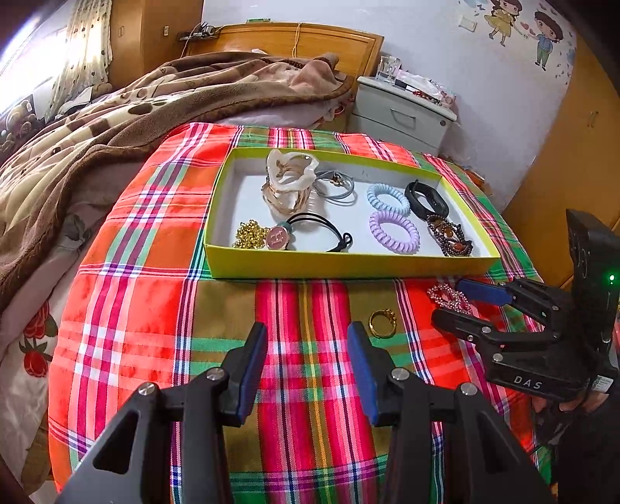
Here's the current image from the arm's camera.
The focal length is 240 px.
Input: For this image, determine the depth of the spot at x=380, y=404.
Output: 64mm
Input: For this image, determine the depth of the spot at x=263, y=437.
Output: 108mm
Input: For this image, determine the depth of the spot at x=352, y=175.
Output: 272mm
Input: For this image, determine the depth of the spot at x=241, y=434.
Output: 106mm
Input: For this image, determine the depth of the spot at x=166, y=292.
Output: 147mm
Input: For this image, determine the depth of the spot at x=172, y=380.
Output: 115mm
